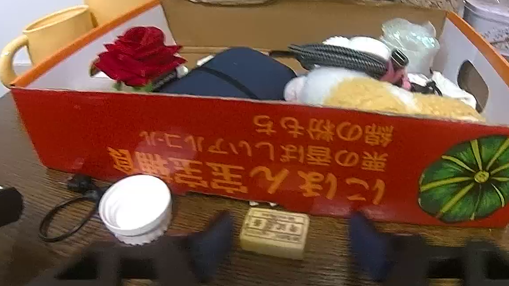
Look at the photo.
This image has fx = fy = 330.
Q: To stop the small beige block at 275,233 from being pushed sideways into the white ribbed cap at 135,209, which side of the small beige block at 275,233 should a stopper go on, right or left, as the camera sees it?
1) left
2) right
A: 1
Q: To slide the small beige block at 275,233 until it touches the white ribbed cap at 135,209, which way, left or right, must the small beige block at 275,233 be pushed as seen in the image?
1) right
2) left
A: 2
